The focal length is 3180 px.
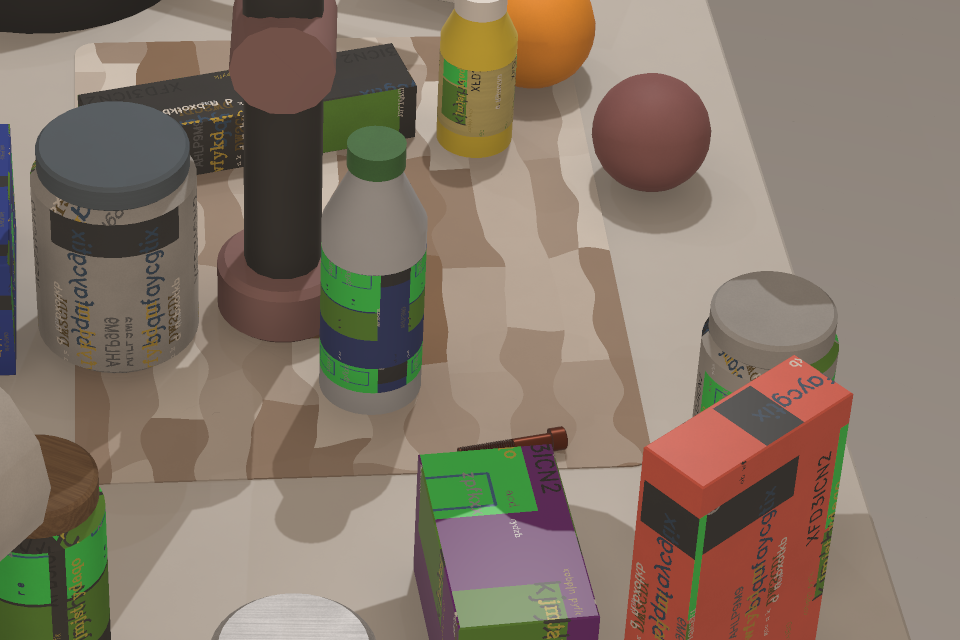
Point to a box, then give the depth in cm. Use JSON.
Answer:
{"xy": [499, 548], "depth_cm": 148.3}

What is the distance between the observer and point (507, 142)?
185.6cm

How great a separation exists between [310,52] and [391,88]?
0.241 meters

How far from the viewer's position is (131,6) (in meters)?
1.944

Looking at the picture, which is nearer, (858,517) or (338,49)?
(858,517)

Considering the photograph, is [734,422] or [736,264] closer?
[734,422]

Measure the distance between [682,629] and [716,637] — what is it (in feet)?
0.094

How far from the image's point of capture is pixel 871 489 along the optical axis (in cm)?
291.2

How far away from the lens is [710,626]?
144.0 centimetres

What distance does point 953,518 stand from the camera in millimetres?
2886

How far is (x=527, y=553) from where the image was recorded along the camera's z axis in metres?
1.481

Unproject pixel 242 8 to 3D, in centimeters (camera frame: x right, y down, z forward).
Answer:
(-12.1, -15.8, 161.6)

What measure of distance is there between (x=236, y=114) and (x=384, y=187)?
9.41 inches

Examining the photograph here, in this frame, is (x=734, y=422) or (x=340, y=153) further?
(x=340, y=153)

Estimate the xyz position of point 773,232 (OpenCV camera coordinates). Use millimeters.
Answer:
(167, -50, 1808)

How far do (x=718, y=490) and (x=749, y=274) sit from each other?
185 mm

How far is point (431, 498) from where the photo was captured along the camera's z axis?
1508 millimetres

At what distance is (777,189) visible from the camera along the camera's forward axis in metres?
3.264

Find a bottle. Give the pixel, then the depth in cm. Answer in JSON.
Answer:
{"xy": [477, 79], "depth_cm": 181.4}
